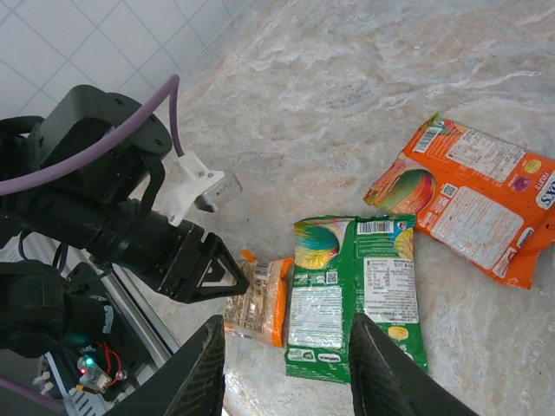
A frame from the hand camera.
<question>From the camera's view, a person staring at the orange-yellow packet at pixel (479,192) hears 'look at the green packet at pixel (353,260)'. Which way do they turn, left or right?</question>
<answer>Left</answer>
<question>To line the orange-yellow packet at pixel (479,192) up horizontally with the green packet at pixel (353,260) in the image, which way should it slide, left or right?</question>
<answer>Left</answer>
